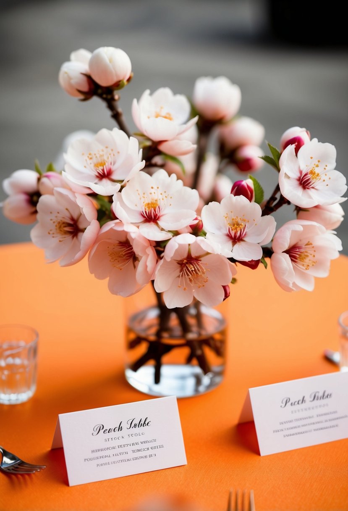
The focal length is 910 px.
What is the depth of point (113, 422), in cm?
66.1
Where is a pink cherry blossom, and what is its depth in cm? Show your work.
Location: (155, 204)
Opposite edges: (113, 201), (196, 206)
Apparent span = √((196 - 113)² + (206 - 201)²) = 83 px
Physical span ≈ 5.7 cm
Distance from the camera = focal length × physical span / apparent span = 910 × 5.7 / 83 = 62.5 cm
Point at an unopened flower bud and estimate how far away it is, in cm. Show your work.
Location: (216, 98)
Opposite edges: (194, 88), (239, 108)
Apparent span = √((239 - 194)² + (108 - 88)²) = 49 px
Physical span ≈ 4.2 cm
Distance from the camera = focal length × physical span / apparent span = 910 × 4.2 / 49 = 78.0 cm
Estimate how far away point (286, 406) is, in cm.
68.4
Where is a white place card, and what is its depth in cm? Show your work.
Location: (120, 440)
Opposite edges: (52, 448), (180, 430)
Apparent span = √((180 - 52)² + (448 - 430)²) = 129 px
Physical span ≈ 9.4 cm
Distance from the camera = focal length × physical span / apparent span = 910 × 9.4 / 129 = 66.3 cm
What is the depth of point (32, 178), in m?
0.684
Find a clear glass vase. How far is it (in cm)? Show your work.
Location: (175, 349)
Opposite edges: (127, 355), (225, 343)
Apparent span = √((225 - 127)² + (355 - 343)²) = 99 px
Physical span ≈ 8.0 cm
Distance from the camera = focal length × physical span / apparent span = 910 × 8.0 / 99 = 73.5 cm
